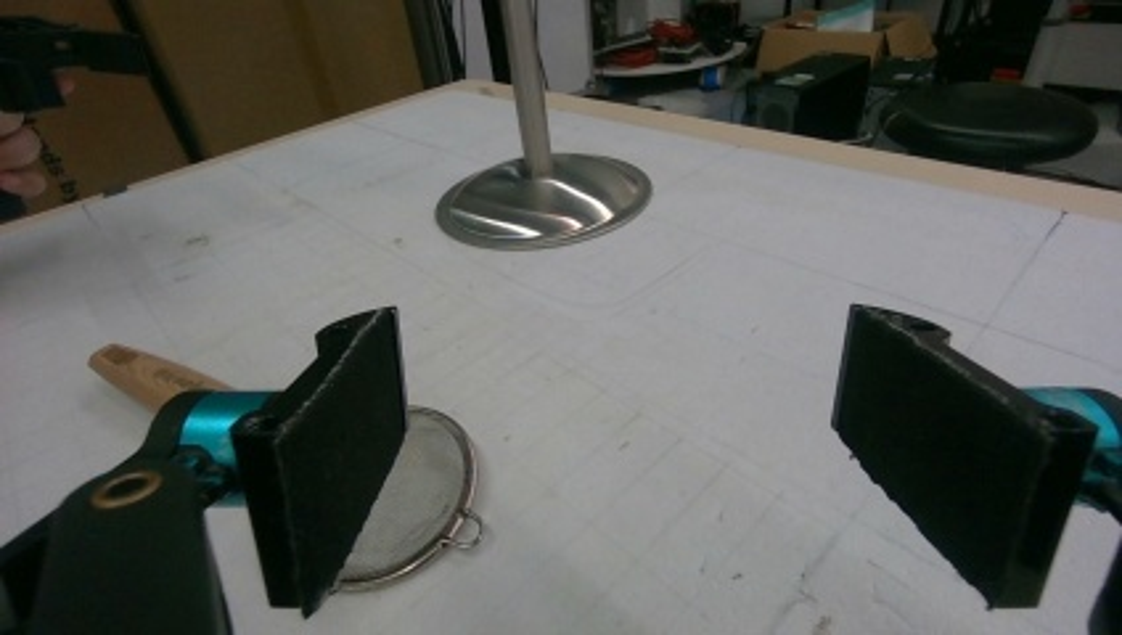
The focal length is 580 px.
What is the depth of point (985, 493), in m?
0.07
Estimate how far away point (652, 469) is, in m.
0.20
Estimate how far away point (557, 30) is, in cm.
257.2
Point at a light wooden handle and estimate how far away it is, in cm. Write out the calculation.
Location: (149, 377)
Edges: (147, 405), (164, 361)
Apparent span = √((164 - 147)² + (405 - 361)²) = 47 px
Real span ≈ 2.1 cm
Distance = focal length × real span / apparent span = 580 × 2.1 / 47 = 25.9 cm
